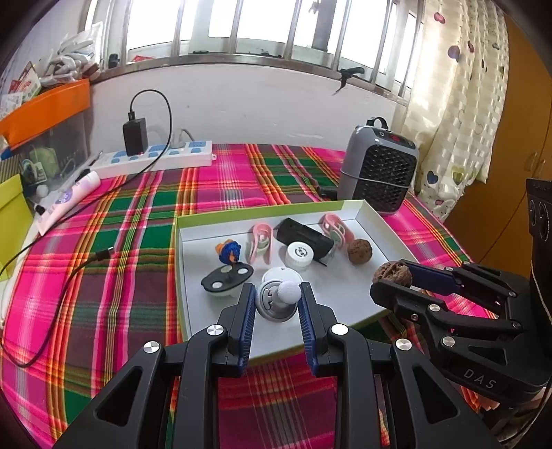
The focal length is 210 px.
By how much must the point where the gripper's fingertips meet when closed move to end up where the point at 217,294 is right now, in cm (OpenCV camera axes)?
(-4.8, 1.4, 3.4)

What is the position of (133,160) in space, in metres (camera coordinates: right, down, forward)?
(-0.257, -0.134, 0.304)

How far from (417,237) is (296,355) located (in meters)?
0.276

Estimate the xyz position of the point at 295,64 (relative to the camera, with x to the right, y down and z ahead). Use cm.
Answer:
(5.0, -42.7, 40.5)

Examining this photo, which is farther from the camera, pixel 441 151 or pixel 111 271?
pixel 441 151

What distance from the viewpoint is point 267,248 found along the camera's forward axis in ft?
0.707

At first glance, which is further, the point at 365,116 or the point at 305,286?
the point at 365,116

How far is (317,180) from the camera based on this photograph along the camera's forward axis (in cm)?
37.7

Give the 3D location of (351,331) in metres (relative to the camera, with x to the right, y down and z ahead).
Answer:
(0.031, 0.039, 0.076)

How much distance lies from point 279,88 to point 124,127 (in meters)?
0.374

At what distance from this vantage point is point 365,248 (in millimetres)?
222

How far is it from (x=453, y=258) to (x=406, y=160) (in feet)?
0.638

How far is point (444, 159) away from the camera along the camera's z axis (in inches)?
20.96

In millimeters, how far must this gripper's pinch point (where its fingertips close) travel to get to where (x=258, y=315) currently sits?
57

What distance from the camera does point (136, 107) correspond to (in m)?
0.369

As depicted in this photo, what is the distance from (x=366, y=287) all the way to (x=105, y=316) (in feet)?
0.872

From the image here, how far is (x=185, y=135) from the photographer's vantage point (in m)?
0.395

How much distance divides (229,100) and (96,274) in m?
0.468

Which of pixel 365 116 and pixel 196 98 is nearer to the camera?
pixel 196 98

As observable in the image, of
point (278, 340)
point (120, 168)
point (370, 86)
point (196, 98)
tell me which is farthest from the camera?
point (370, 86)

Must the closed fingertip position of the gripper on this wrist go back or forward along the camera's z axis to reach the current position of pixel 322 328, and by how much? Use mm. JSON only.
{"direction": "back", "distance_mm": 51}

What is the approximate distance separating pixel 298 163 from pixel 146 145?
1.030ft

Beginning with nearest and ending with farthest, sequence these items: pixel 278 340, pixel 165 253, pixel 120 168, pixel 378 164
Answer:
1. pixel 278 340
2. pixel 165 253
3. pixel 378 164
4. pixel 120 168

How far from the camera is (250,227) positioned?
0.235 m

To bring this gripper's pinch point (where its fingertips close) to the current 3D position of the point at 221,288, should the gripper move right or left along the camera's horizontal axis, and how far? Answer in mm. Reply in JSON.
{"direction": "left", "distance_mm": 44}

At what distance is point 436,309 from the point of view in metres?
0.090

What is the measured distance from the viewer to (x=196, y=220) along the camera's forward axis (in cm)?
20.6
